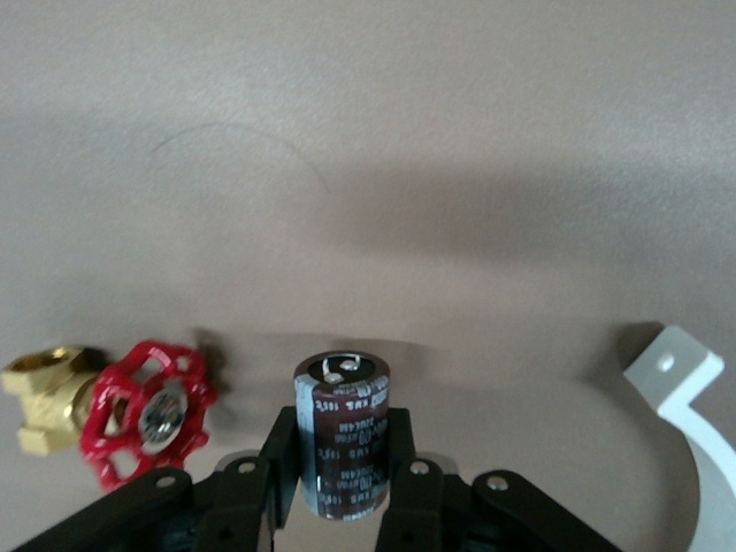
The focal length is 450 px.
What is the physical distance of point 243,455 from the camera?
0.127 m

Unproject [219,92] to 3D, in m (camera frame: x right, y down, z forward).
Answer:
(-0.052, -0.064, 0.151)

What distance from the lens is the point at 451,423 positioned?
6.97 inches

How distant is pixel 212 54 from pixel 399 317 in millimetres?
112

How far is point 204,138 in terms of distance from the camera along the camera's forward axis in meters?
0.156

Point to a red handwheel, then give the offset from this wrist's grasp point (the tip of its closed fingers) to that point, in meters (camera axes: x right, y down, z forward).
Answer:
(144, 412), offset (-0.063, -0.020, -0.022)

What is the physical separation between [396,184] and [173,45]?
0.088 m

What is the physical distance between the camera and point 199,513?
0.349 ft

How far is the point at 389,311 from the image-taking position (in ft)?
0.547

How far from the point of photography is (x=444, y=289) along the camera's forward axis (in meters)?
0.163

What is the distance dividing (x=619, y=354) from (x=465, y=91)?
11.0 centimetres

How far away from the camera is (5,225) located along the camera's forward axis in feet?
0.554

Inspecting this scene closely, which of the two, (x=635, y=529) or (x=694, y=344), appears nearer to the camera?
(x=694, y=344)

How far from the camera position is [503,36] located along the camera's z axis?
5.55 inches

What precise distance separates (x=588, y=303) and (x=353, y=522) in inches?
5.27

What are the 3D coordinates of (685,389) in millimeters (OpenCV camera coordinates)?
(99, 34, 139)

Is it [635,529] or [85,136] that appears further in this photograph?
[635,529]

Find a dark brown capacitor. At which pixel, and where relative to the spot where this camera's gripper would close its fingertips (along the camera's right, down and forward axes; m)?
[342,437], offset (0.002, -0.017, -0.035)
